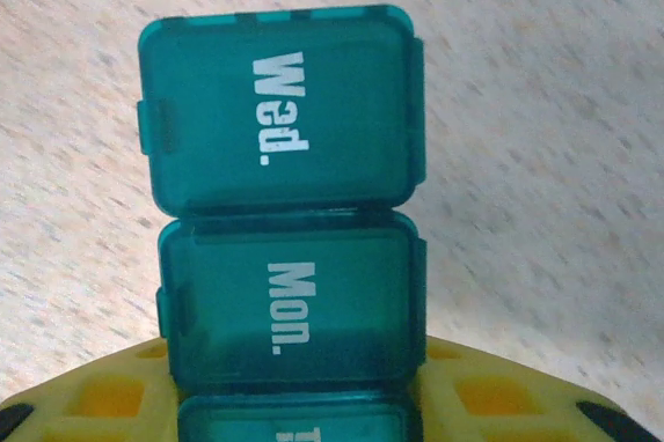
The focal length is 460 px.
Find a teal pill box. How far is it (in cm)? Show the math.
Pixel: (282, 110)
Opposite edges: (138, 117), (423, 105)
Size in the image = sqrt((423 - 138)^2 + (117 - 105)^2) = 285 px
Physical size ≈ 4.1 cm
Distance from the camera = focal length * physical size / size in the image = 460 * 4.1 / 285 = 6.6 cm
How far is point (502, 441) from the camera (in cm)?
5.7
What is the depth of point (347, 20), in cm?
6.2
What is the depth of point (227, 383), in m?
0.070
